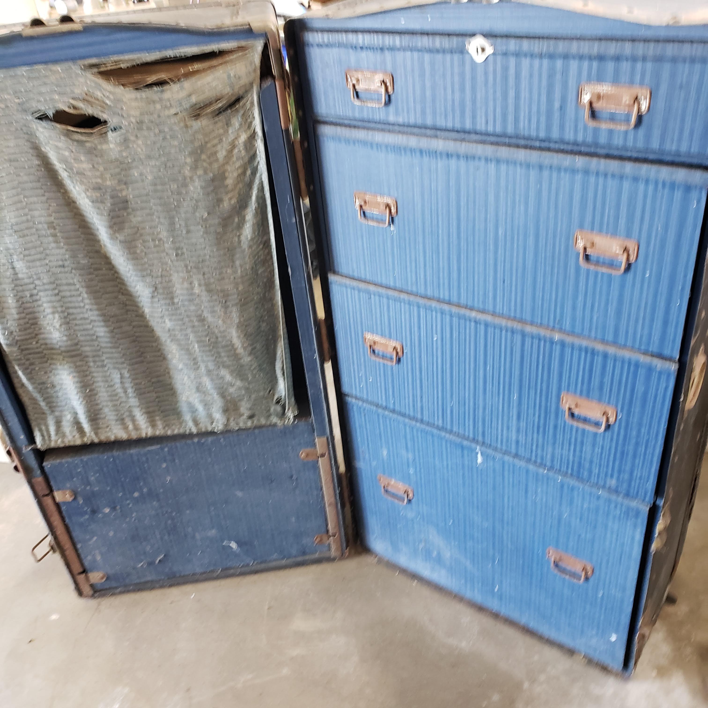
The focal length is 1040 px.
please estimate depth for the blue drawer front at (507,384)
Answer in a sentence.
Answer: The blue drawer front at (507,384) is at a depth of 130.8 cm.
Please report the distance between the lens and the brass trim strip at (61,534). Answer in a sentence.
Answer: Looking through the camera, the brass trim strip at (61,534) is about 154.4 cm away.
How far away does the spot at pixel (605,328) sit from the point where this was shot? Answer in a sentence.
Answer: The spot at pixel (605,328) appears at a camera distance of 119.7 cm.
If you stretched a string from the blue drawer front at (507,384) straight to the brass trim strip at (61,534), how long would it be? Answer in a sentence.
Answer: From the blue drawer front at (507,384) to the brass trim strip at (61,534) it is 70.7 cm.
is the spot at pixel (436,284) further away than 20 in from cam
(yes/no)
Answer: yes
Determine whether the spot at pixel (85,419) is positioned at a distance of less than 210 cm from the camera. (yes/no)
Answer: yes
